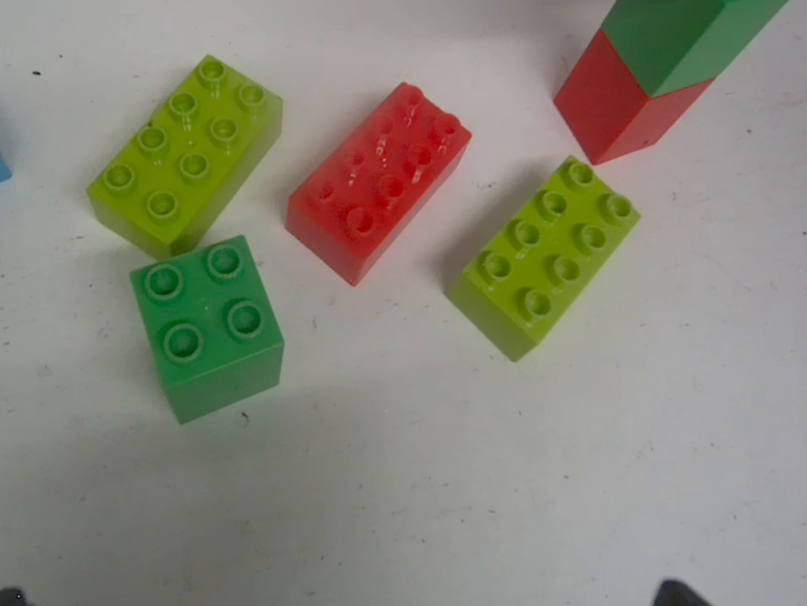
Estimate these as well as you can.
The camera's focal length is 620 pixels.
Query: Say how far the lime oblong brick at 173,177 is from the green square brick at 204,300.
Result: 0.053 m
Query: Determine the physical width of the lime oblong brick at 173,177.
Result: 0.035 m
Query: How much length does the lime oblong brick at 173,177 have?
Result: 0.063 m
